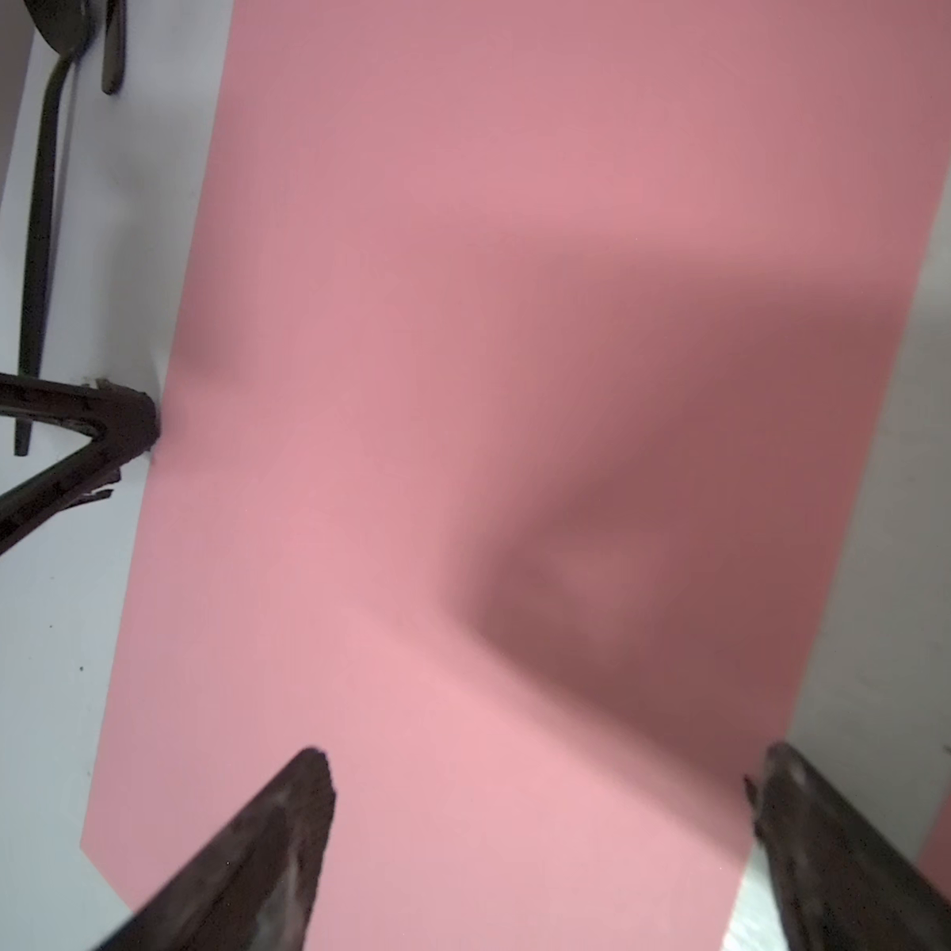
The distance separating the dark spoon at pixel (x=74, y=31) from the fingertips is 0.305 meters.
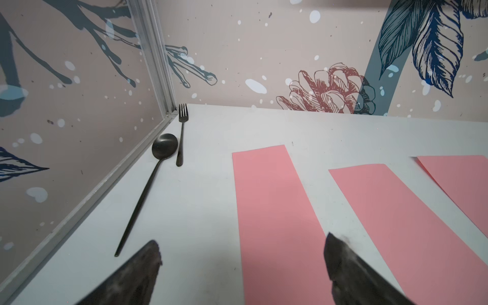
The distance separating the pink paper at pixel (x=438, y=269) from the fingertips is 0.243 meters.
